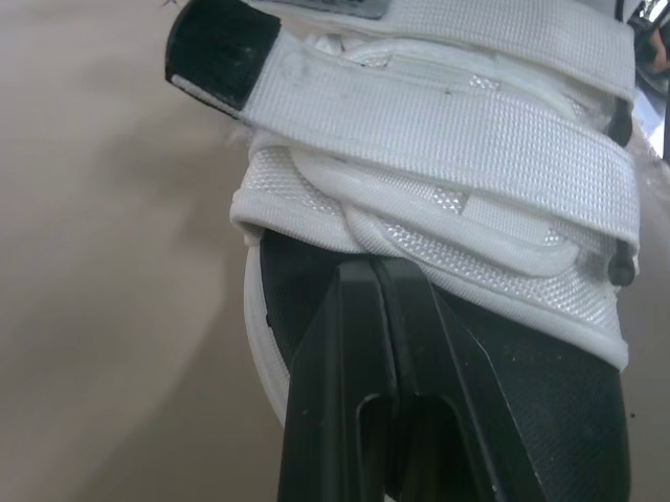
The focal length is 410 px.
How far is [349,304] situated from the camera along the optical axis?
0.067 meters

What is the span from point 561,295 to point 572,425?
27mm

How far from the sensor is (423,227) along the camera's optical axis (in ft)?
0.282

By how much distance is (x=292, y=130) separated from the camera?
84 millimetres

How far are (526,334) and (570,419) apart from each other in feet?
0.063

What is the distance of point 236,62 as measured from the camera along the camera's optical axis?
0.267 ft

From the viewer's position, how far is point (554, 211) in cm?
8.8

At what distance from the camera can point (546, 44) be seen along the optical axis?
99 mm

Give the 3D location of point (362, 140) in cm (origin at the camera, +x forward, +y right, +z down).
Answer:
(8.5, 0.5, -2.3)

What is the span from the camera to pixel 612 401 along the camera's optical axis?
0.088 metres

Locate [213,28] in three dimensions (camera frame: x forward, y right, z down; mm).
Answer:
(79, -24, -43)

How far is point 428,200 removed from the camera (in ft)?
0.284

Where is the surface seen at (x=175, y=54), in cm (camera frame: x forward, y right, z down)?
(7.8, -3.1, -3.7)

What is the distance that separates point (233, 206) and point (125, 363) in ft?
0.141

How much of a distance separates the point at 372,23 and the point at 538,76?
43 millimetres

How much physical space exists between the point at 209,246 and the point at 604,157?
104mm

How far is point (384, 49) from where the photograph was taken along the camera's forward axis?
0.098 m

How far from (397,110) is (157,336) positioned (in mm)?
76
